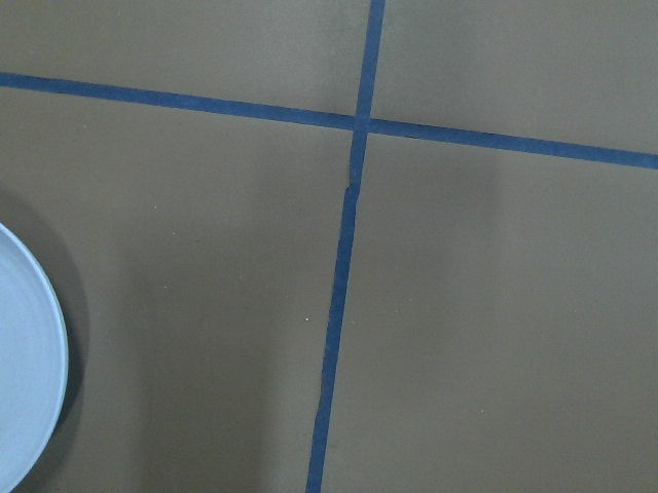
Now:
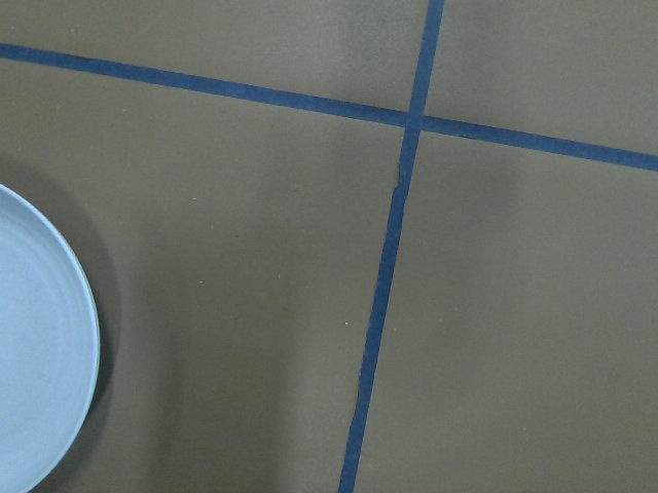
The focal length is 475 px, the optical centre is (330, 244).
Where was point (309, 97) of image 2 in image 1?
[261, 105]
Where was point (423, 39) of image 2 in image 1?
[365, 47]
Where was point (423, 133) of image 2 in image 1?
[371, 135]
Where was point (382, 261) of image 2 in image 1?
[338, 258]
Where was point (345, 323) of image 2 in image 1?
[306, 319]
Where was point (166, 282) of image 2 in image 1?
[131, 289]
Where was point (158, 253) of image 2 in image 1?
[123, 261]
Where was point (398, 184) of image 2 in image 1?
[349, 184]
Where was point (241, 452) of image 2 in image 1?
[211, 450]
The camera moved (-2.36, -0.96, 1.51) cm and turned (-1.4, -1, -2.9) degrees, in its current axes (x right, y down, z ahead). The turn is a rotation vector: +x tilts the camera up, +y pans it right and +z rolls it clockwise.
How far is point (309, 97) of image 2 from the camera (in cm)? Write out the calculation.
Same point in image 1: (261, 105)
Lens distortion: small
With the camera's turn undone = (261, 105) rotated by (1.4, 1, 2.9) degrees = (276, 90)
Disparity in x = 276 − 309 = -33 px
Pixels from centre = 276 − 330 = -54 px
Depth = (focal length × move right − pixels from centre × move ahead) / disparity = (475 × (-2.36) − (-54) × 1.51) / (-33) = (-1121 − (-81.54)) / (-33) = -1039.46 / (-33) = 31.5 cm
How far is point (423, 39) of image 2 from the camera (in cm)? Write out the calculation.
Same point in image 1: (365, 47)
Lens distortion: small
With the camera's turn undone = (365, 47) rotated by (1.4, 1, 2.9) degrees = (384, 35)
Disparity in x = 384 − 423 = -39 px
Pixels from centre = 384 − 330 = 54 px
Depth = (focal length × move right − pixels from centre × move ahead) / disparity = (475 × (-2.36) − 54 × 1.51) / (-39) = (-1121 − 81.54) / (-39) = -1202.54 / (-39) = 30.8 cm
